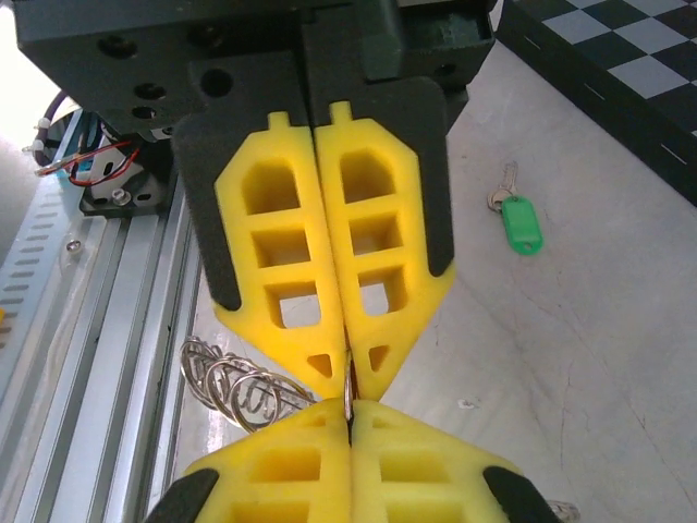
Direction to move the gripper sideways, toward the chessboard seen at (x=621, y=57): right.
The bright green plastic tag is the target; the vertical direction the chessboard seen at (x=621, y=57) needs to travel in the image is down.
Relative to the bright green plastic tag, the gripper is on the left.
